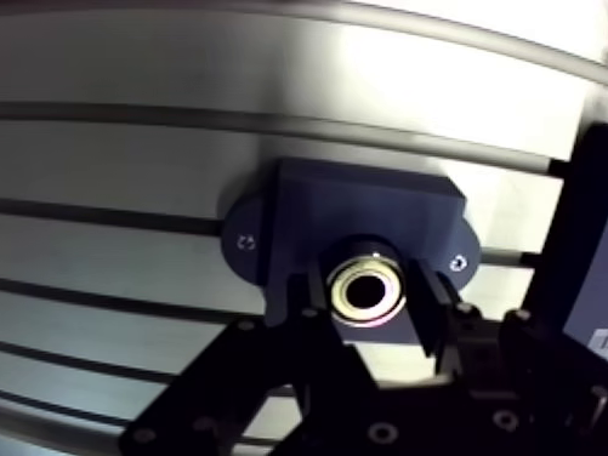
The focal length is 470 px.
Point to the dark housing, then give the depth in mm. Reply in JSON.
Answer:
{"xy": [356, 206], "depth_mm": 178}

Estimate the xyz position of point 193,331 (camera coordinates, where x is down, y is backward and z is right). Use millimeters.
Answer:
(54, -235, -57)

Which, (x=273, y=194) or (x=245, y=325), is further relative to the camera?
(x=273, y=194)

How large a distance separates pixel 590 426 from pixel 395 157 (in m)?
0.134

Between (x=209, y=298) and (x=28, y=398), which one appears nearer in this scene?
(x=209, y=298)

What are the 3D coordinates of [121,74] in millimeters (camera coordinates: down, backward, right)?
(-64, -176, -75)

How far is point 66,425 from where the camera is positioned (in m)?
0.273

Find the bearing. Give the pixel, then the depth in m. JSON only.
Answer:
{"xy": [365, 288], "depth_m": 0.182}

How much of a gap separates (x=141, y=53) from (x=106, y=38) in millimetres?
18

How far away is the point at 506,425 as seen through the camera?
8.0cm

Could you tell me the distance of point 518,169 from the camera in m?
0.200

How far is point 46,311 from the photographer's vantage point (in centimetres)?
22.9

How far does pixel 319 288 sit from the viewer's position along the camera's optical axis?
0.508 ft

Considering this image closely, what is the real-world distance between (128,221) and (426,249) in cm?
13.6

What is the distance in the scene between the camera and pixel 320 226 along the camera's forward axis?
18.0 centimetres

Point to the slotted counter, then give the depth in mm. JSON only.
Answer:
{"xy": [77, 158], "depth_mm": 192}

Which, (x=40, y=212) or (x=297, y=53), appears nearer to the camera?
(x=297, y=53)

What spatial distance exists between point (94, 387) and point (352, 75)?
0.231 metres

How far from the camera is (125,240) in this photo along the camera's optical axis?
211 millimetres

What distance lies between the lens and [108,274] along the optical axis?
0.719 feet
